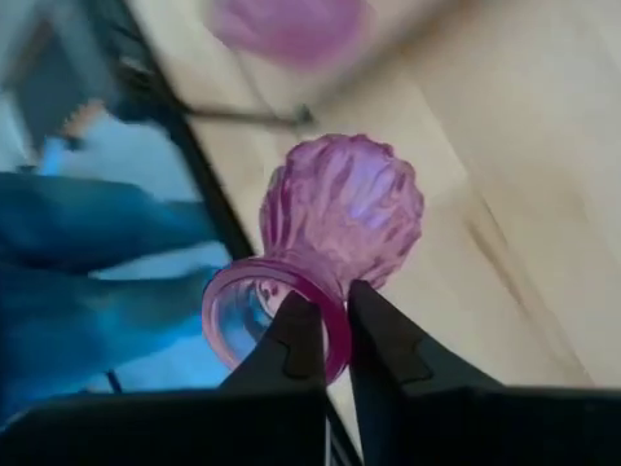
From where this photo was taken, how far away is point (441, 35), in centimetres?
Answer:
27.0 cm.
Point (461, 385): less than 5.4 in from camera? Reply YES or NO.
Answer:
YES.
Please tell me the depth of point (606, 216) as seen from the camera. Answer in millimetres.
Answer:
245 mm.
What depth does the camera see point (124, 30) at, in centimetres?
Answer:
38.7 cm.
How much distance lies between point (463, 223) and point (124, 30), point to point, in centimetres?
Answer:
35.1 cm.
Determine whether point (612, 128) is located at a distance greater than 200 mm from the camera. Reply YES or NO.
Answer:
YES.
